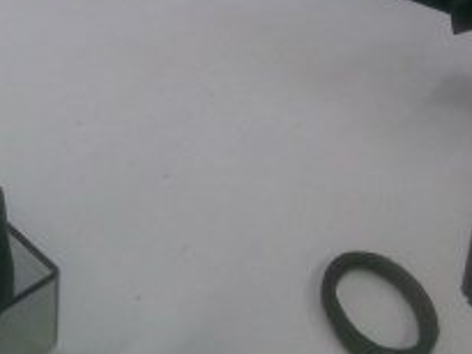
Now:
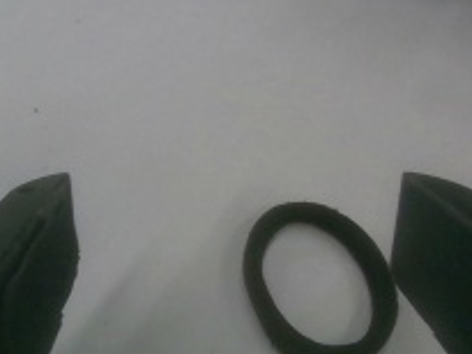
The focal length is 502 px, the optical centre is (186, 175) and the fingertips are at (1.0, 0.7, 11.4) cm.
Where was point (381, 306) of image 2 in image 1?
[425, 332]
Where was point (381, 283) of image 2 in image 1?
[425, 317]
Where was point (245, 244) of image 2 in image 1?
[322, 277]
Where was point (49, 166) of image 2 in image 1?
[159, 216]
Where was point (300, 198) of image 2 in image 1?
[363, 249]
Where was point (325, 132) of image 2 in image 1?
[381, 204]
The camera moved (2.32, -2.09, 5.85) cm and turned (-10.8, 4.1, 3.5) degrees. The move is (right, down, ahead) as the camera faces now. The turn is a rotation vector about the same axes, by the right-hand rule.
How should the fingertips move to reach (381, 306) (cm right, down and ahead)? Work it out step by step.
Same point in image 1: (425, 332)
Lens distortion: small
Corrected for the turn = (425, 332) rotated by (10.8, -4.1, -3.5) degrees = (380, 217)
Parallax in y = 217 - 306 = -89 px
Pixels from centre = 217 - 175 = 42 px
Depth = (focal length * move down - pixels from centre * move ahead) / parallax = (502 * (-2.09) - 42 * 5.85) / (-89) = (-1049.18 - 245.7) / (-89) = -1294.88 / (-89) = 14.5 cm
Right of the camera = (x - centre x) * depth / focal length = (381 - 186) * 14.5 / 502 = 5.6 cm
Down from the camera = (y - centre y) * depth / focal length = (306 - 175) * 14.5 / 502 = 3.8 cm
Offset = (right, down, depth) - fingertips = (5.6, 3.8, 14.5) - (1.0, 0.7, 11.4) = (4.6, 3.1, 3.1) cm
Would closing now pinch that exact spot? no
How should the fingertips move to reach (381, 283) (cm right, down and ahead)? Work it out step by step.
Same point in image 1: (425, 317)
Lens distortion: small
Corrected for the turn = (425, 317) rotated by (10.8, -4.1, -3.5) degrees = (381, 203)
Parallax in y = 203 - 283 = -80 px
Pixels from centre = 203 - 175 = 28 px
Depth = (focal length * move down - pixels from centre * move ahead) / parallax = (502 * (-2.09) - 28 * 5.85) / (-80) = (-1049.18 - 163.8) / (-80) = -1212.98 / (-80) = 15.2 cm
Right of the camera = (x - centre x) * depth / focal length = (381 - 186) * 15.2 / 502 = 5.9 cm
Down from the camera = (y - centre y) * depth / focal length = (283 - 175) * 15.2 / 502 = 3.3 cm
Offset = (right, down, depth) - fingertips = (5.9, 3.3, 15.2) - (1.0, 0.7, 11.4) = (4.9, 2.6, 3.8) cm
Would closing now pinch that exact spot? no
